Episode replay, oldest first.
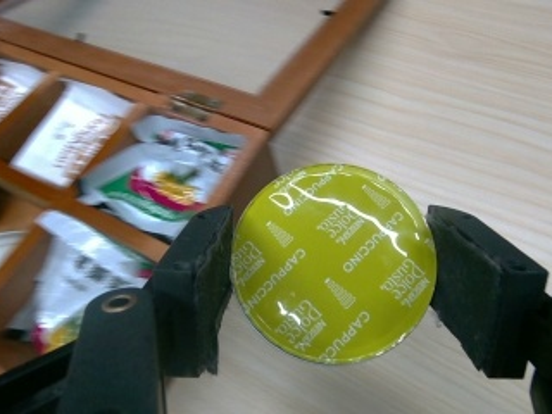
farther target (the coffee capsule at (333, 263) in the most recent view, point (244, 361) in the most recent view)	point (244, 361) in the most recent view
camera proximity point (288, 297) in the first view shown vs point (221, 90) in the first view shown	point (288, 297) in the first view shown
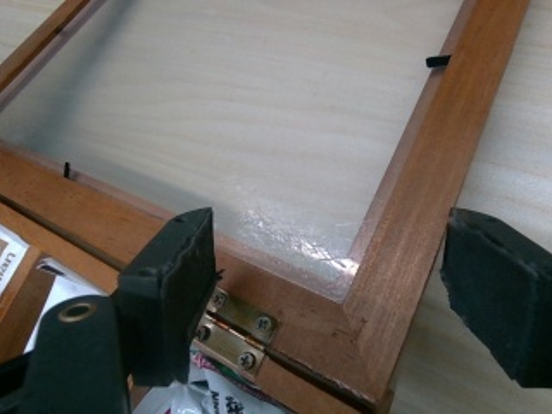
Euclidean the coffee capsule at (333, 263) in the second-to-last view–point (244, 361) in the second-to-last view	11.0 cm
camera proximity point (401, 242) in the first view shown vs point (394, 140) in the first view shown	point (401, 242) in the first view shown
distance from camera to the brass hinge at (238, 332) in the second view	10.1 cm
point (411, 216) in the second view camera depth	10.3 cm
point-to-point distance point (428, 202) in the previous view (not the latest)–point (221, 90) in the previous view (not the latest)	12.0 cm
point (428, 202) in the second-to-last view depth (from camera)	19.2 cm
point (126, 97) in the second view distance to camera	23.1 cm
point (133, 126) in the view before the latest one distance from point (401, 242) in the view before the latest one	14.3 cm
